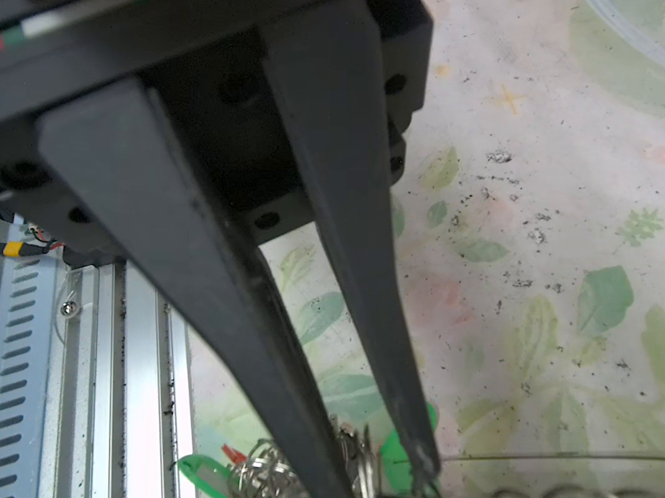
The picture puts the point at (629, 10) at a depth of 15 inches.
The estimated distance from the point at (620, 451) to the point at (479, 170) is 8 inches.
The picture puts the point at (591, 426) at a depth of 8 inches.
